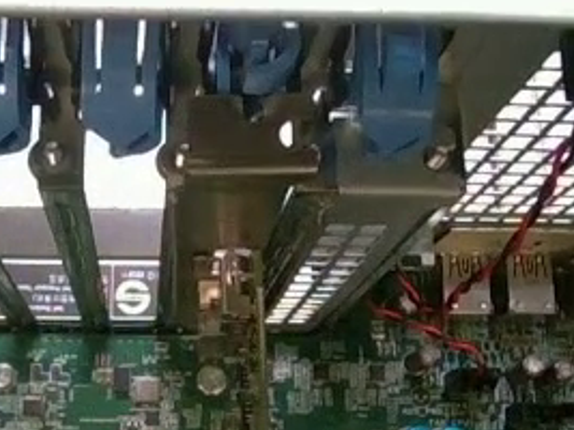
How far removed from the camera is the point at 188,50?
128 millimetres

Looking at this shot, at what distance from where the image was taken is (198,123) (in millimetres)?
132

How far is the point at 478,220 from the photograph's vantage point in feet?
0.692

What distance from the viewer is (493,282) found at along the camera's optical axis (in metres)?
0.236

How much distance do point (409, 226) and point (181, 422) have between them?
10.0 cm

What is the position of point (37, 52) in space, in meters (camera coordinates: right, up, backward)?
(-0.037, 0.024, -0.124)

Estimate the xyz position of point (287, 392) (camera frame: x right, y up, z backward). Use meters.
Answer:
(0.000, -0.048, -0.229)

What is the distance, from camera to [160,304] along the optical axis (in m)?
0.214

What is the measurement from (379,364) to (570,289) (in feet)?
0.175

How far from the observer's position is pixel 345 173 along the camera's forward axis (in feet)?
0.441

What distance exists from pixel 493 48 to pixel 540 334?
13.1 centimetres

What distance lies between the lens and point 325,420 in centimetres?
22.8

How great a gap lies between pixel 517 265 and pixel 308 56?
0.397ft

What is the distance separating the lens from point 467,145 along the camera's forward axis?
0.550 ft

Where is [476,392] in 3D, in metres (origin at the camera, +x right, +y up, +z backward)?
(0.049, -0.047, -0.228)

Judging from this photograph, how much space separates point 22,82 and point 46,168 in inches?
0.53

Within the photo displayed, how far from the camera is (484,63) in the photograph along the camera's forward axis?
0.137 m

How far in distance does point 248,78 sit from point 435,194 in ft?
0.115
